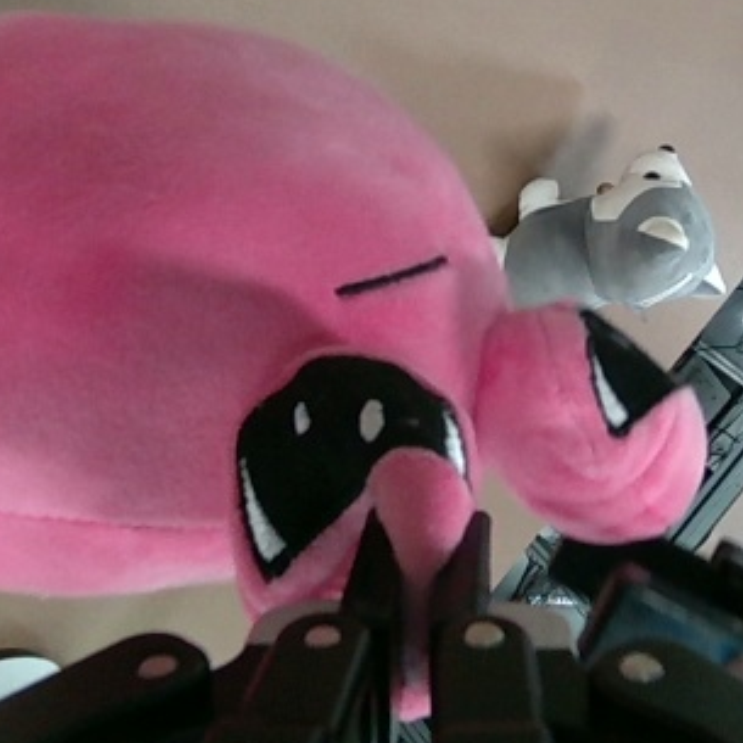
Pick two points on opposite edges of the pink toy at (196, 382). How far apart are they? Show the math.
Actual size ~ 11.9 cm
Opposite edges: (184, 581), (218, 29)
Size in the image = sqrt((218 - 184)**2 + (581 - 29)**2) = 553 px
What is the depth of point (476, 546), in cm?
14.8
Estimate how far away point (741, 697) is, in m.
0.105
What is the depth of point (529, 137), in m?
0.801
